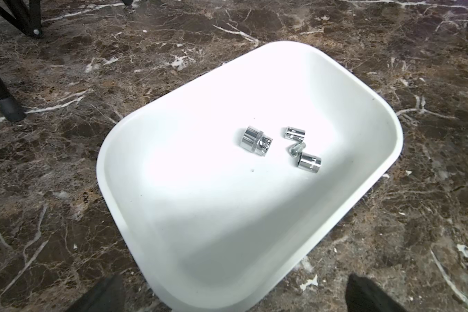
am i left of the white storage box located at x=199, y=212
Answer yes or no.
No.
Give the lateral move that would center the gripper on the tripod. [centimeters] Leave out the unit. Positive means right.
-24.5
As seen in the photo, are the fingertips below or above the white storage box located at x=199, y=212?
Below.
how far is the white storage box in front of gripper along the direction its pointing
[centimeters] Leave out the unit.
11.2
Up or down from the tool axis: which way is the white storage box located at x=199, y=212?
down
